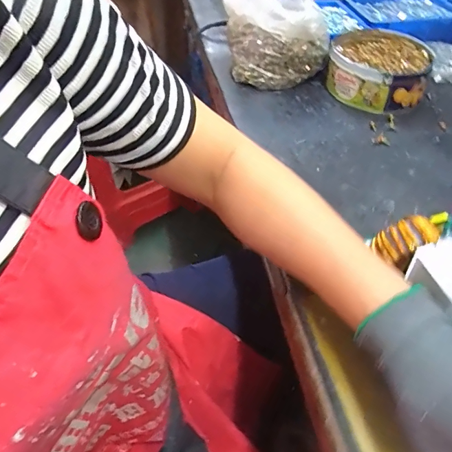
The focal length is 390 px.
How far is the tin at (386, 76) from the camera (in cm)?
58.8
